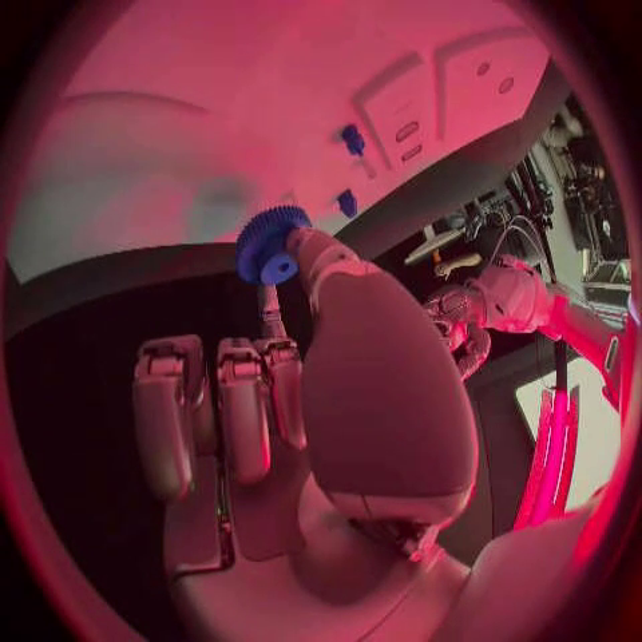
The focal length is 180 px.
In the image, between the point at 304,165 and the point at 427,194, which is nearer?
the point at 304,165

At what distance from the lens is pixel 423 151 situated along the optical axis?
0.487 ft

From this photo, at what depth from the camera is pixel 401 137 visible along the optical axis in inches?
4.68

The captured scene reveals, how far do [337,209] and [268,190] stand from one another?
113mm

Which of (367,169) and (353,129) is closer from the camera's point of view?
(353,129)

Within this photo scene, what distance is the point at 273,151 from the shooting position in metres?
0.104

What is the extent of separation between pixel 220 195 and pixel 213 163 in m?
0.029

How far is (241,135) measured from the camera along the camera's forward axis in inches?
3.22

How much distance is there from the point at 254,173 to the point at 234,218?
1.92 inches

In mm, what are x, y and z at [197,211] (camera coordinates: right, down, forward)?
(-95, -69, 116)

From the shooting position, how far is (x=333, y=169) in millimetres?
147

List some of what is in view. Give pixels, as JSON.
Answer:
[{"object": "board", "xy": [186, 134]}, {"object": "gear", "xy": [273, 244]}]

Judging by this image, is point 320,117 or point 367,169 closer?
point 320,117

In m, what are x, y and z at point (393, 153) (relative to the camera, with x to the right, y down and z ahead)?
(0.078, -0.133, 0.140)

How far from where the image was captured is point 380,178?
186mm

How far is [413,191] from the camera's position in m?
0.251

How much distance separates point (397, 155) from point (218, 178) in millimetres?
168

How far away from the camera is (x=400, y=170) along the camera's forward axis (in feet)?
0.587
